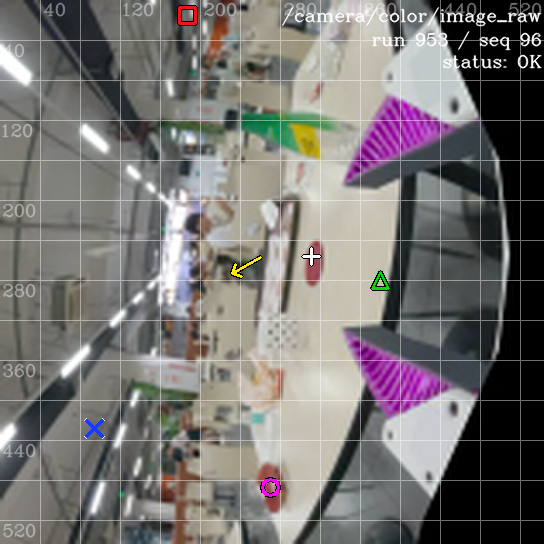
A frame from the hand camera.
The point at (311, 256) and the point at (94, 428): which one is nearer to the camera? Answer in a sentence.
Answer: Between the point at (311, 256) and the point at (94, 428), the one that comes first in depth is the point at (311, 256).
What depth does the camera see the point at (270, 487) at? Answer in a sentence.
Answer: The image puts the point at (270, 487) at a depth of 52.8 cm.
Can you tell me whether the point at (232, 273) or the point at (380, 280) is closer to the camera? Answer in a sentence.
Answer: Comparing how far the point at (232, 273) and the point at (380, 280) are from the camera, the nearer is the point at (380, 280).
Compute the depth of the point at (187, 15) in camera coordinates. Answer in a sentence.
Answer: The point at (187, 15) appears at a camera distance of 572.6 cm.
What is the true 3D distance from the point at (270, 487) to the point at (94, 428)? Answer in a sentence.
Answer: A string stretched from the point at (270, 487) to the point at (94, 428) would measure 757.1 cm.
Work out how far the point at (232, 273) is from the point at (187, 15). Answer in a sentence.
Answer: Measured in 3D, the distance from the point at (232, 273) to the point at (187, 15) is 729.2 cm.
